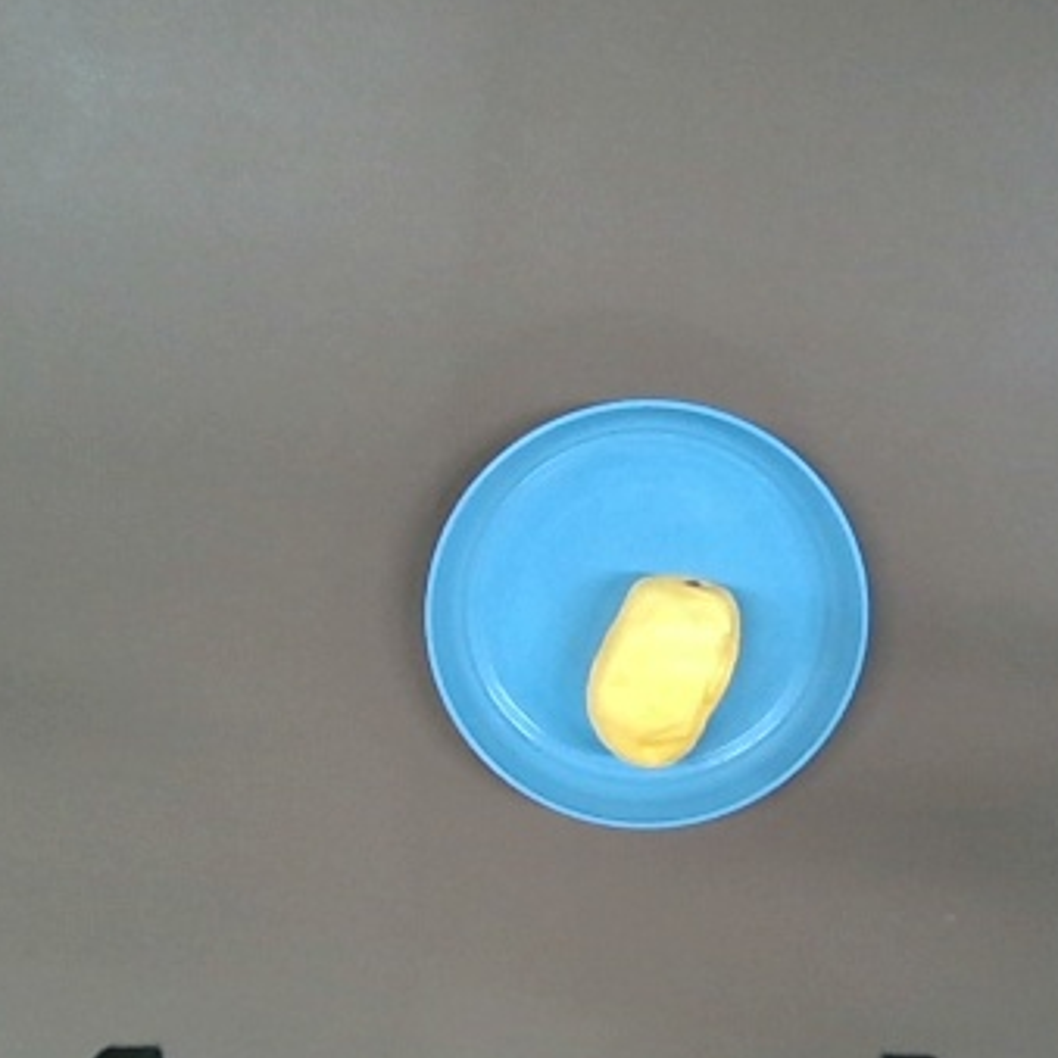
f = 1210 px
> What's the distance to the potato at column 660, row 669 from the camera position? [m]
Roughly 0.518 meters
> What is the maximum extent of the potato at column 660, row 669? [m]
Roughly 0.087 meters
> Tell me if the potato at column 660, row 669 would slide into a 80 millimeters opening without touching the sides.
Yep
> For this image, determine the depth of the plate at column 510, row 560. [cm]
Roughly 54.8 centimeters
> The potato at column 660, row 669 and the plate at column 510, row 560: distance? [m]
Roughly 0.088 meters
